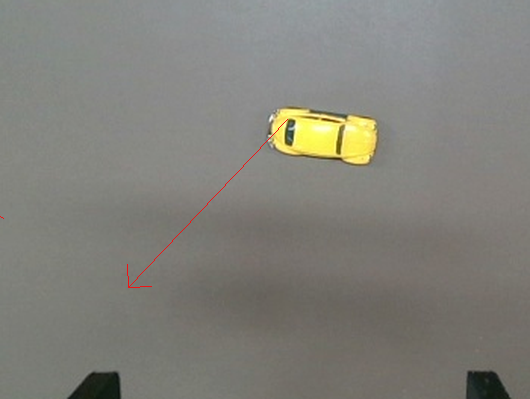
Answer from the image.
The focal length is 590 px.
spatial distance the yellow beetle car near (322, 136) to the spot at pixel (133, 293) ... 26.7 centimetres.
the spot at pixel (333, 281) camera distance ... 63.2 centimetres.
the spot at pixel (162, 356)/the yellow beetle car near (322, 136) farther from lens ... The spot at pixel (162, 356).
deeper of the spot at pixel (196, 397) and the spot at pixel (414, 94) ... The spot at pixel (196, 397).
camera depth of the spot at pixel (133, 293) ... 65.6 centimetres.
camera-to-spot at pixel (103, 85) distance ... 60.9 centimetres.
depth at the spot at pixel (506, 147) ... 58.2 centimetres.
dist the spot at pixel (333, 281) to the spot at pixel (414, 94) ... 21.4 centimetres.
